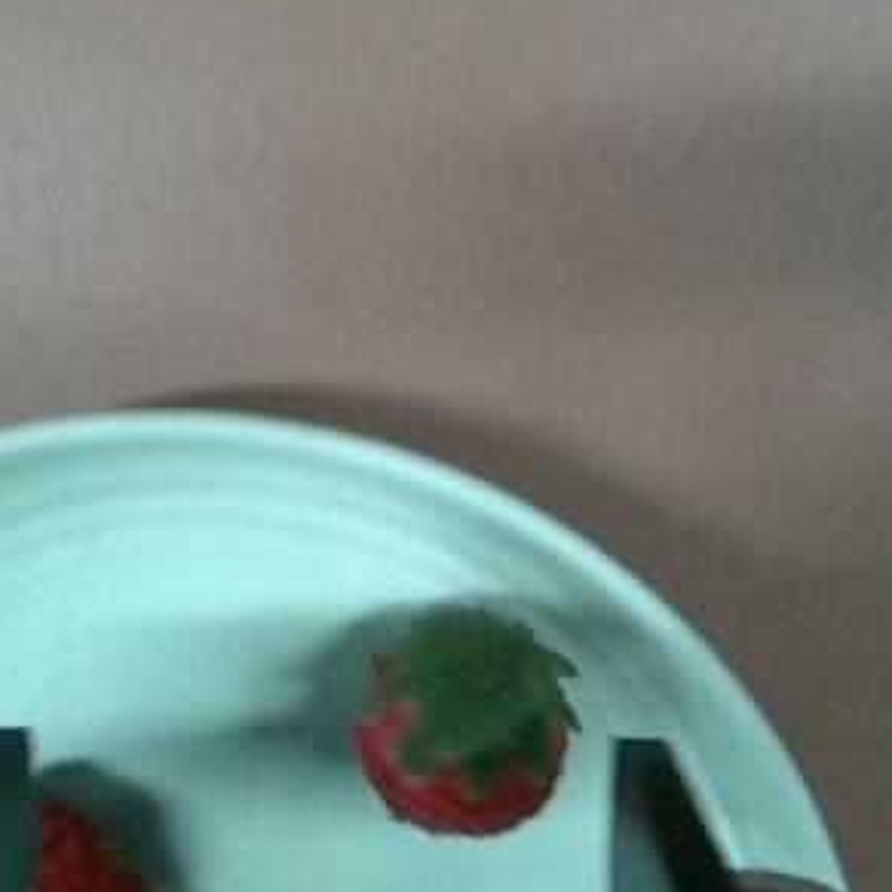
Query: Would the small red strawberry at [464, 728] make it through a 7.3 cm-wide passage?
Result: Yep.
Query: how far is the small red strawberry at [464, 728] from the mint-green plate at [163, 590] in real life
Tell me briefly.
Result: About 5.3 cm.
